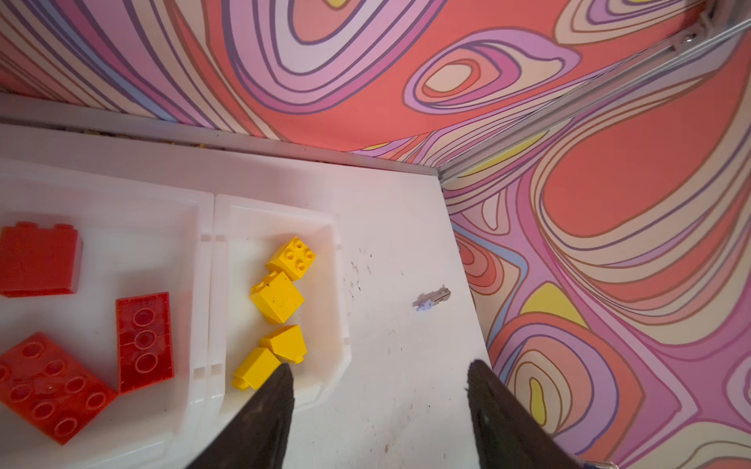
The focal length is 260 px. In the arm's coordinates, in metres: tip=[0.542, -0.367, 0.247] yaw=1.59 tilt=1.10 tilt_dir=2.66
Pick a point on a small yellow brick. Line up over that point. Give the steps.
Small yellow brick: pixel (259, 365)
Where the gripper would land: (213, 367)
Gap right in the image ≈ 0.029 m
Gap up in the image ≈ 0.001 m
Image right, in the arm's axes = (cos(yaw), sin(yaw)) = (cos(1.59), sin(1.59)) = (-0.019, 1.000)
Image up, in the arm's axes = (-sin(yaw), cos(yaw)) = (-1.000, -0.019)
Move = gap right × image right + gap up × image up = 0.029 × (-0.019, 1.000) + 0.001 × (-1.000, -0.019) = (-0.002, 0.029) m
New position = tip + move = (0.542, -0.367) + (-0.002, 0.029) = (0.540, -0.338) m
Distance to move = √((-0.002)² + 0.029²) = 0.029 m
Lined up before moving (within 0.02 m)? 0.029 ≥ 0.02, so no
